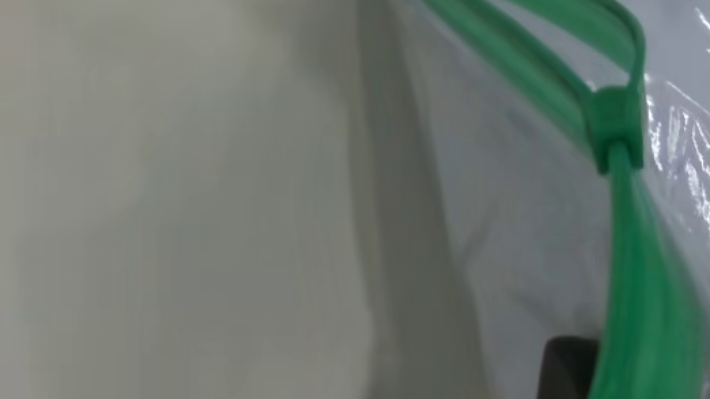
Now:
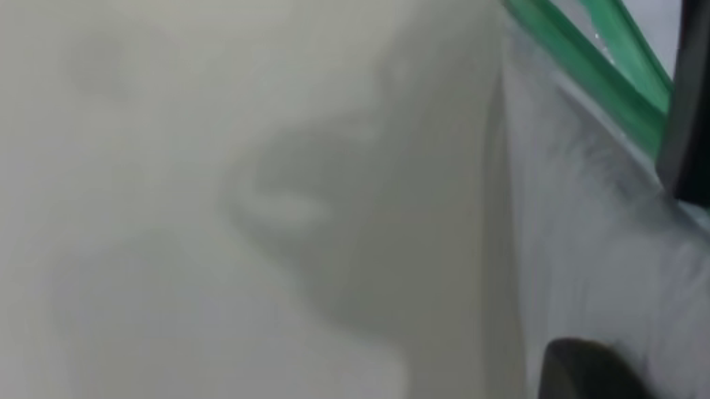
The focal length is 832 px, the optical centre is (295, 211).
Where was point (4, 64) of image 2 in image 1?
out of view
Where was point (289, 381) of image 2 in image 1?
[227, 172]
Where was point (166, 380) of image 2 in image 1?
[98, 168]
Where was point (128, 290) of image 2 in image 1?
[58, 79]
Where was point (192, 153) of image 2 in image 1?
out of view
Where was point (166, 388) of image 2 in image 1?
[98, 176]
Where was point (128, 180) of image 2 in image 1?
out of view
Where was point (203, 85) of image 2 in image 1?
out of view
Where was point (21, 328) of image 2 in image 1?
out of view
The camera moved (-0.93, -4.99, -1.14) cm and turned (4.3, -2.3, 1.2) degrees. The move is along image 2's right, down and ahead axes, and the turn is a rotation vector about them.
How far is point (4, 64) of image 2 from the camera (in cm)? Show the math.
Match in image 1: out of view, so can't triangulate
Depth by eye: about 34.0 cm
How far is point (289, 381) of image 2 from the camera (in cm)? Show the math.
Match in image 1: (227, 172)
Lens distortion: small
Without the rotation = (227, 172) rotated by (-4.3, 2.3, -1.2) degrees = (260, 236)
Disparity in y = 236 - 381 = -145 px
Pixels from centre = 236 - 211 = 25 px
Depth = (focal length * move down - pixels from centre * move ahead) / disparity = (832 * (-4.99) - 25 * (-1.14)) / (-145) = (-4151.68 - (-28.5)) / (-145) = -4123.18 / (-145) = 28.4 cm
